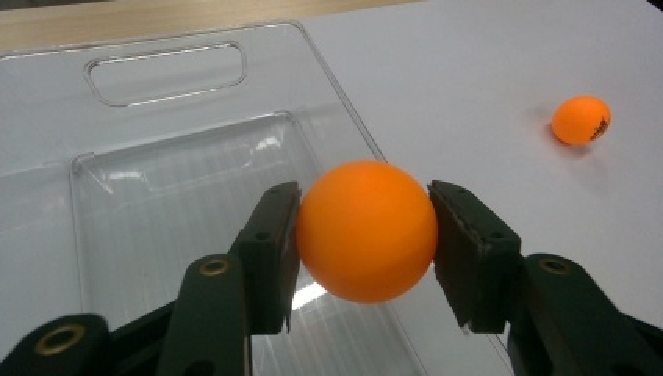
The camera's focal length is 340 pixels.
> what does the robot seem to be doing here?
moving ping pong balls, maybe into the tray
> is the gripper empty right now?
no, it's holding something between its fingers.
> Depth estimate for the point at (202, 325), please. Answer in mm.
approx. 53 mm
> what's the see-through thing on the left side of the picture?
it's a clear plastic tray with a handle cutout.
